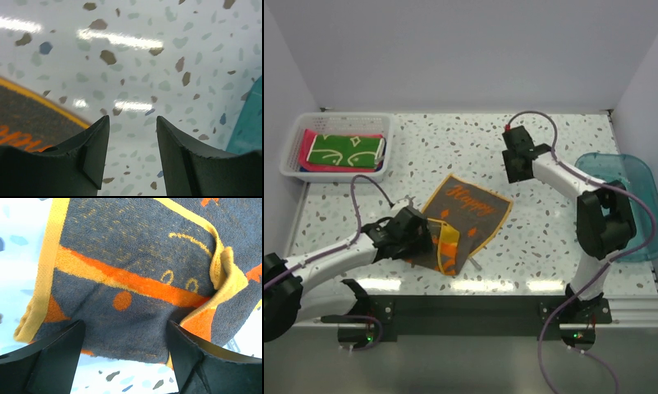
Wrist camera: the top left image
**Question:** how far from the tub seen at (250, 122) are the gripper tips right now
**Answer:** The fingertips are 21.9 cm from the tub seen at (250, 122).

